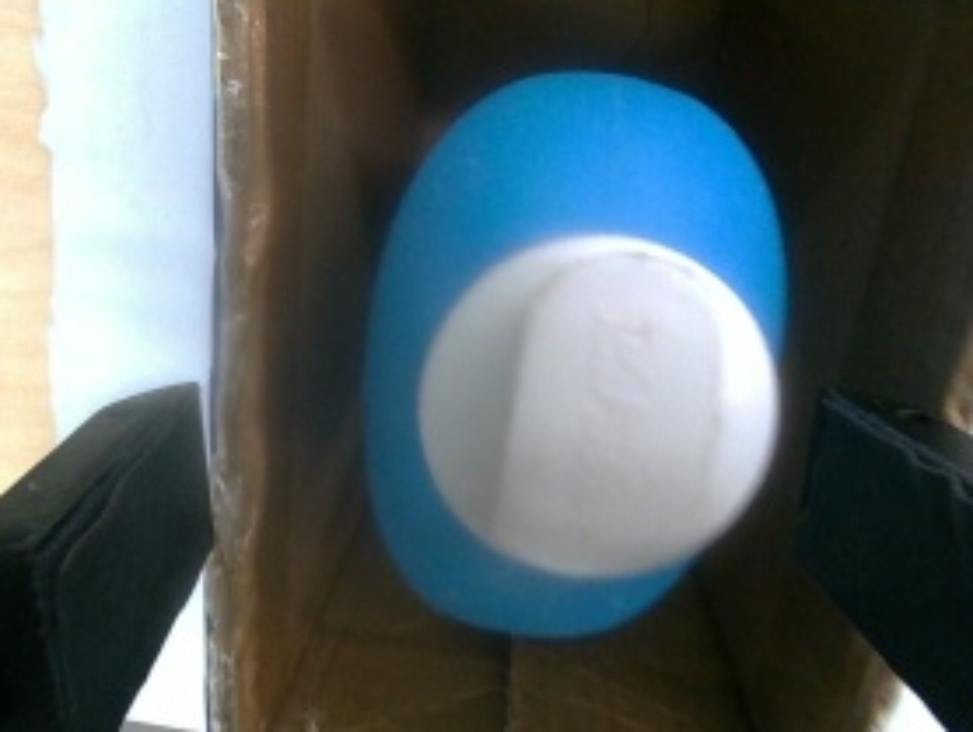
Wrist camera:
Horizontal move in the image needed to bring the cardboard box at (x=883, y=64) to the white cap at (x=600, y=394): left.
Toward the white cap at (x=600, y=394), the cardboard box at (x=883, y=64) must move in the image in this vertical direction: down.
